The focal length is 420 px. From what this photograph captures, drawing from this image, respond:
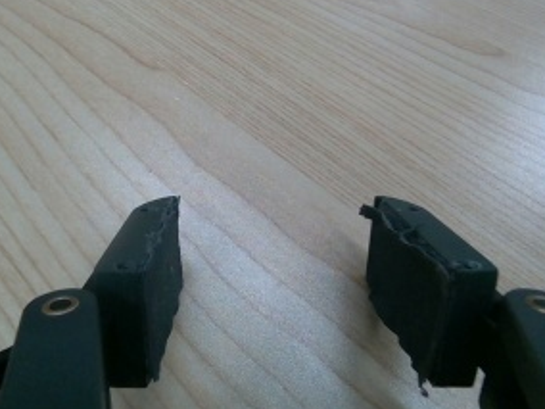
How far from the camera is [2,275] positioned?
0.105 meters

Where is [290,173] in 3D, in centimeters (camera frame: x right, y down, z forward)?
(0.5, -0.9, 12.8)

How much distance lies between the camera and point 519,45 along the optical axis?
165mm

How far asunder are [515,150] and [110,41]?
5.78 inches

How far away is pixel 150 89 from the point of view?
14.3 centimetres

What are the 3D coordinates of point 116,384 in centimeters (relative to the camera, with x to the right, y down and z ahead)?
(-2.7, 3.1, 6.9)

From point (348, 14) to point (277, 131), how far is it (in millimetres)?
70

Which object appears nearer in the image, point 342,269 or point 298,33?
point 342,269

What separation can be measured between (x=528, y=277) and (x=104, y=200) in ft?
0.387

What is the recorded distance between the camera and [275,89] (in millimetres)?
146

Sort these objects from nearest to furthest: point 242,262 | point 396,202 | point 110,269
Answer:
point 110,269 < point 396,202 < point 242,262

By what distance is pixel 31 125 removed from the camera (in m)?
0.132

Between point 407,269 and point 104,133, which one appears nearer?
point 407,269

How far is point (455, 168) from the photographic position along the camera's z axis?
0.132 metres

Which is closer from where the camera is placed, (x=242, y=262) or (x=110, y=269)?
(x=110, y=269)

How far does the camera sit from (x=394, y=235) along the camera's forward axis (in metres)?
0.080

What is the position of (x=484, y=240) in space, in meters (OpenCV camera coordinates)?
(0.058, 0.010, 0.120)

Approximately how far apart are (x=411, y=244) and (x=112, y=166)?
0.298ft

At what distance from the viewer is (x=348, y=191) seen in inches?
4.94

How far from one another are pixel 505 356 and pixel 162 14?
16.2cm

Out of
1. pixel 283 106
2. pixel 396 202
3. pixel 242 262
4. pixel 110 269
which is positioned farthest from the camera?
pixel 283 106

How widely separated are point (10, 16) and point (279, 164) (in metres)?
0.129

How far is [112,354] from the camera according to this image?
0.221ft
